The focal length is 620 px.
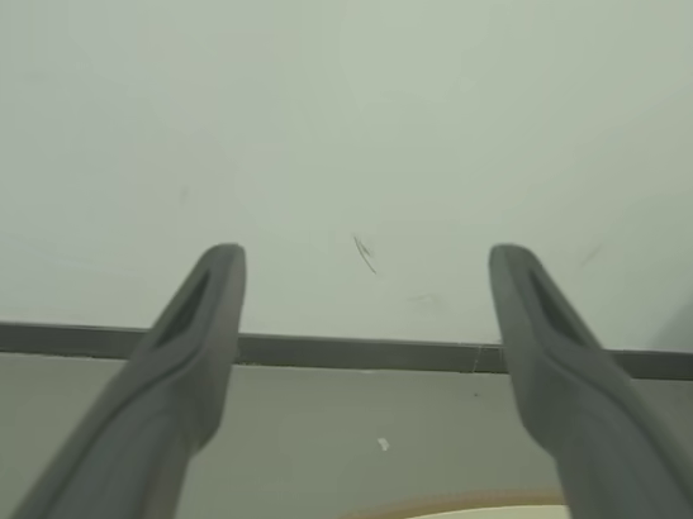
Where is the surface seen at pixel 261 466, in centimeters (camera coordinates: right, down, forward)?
(-8.1, 20.0, 64.1)

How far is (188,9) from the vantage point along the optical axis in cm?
52.2

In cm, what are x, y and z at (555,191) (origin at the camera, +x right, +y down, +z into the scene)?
(22.0, -7.1, 63.6)

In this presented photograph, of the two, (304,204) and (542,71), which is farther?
(304,204)

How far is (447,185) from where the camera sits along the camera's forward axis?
2.076 feet

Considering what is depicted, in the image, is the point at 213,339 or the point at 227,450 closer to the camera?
the point at 213,339

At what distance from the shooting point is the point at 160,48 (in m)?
0.544

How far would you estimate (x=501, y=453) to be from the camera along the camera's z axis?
0.683m

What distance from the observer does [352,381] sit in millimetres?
743

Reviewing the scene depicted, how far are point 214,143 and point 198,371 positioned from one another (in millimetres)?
541

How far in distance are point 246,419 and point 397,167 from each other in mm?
310

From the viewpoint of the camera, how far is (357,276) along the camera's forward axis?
27.94 inches

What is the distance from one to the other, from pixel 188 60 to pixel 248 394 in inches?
14.42

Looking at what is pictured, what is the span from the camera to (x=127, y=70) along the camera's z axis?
55.7 centimetres

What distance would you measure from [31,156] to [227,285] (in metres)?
0.596

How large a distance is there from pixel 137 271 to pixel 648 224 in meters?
0.563

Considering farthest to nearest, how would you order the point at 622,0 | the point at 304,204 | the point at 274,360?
the point at 274,360 > the point at 304,204 > the point at 622,0

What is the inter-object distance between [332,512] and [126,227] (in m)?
0.350

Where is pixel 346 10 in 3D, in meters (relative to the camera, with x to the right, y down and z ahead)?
(0.001, -0.218, 0.521)

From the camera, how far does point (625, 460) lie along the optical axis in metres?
0.071

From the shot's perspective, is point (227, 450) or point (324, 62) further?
point (227, 450)

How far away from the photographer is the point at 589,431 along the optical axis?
7.5 cm

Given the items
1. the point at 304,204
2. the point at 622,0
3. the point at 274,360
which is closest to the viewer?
the point at 622,0
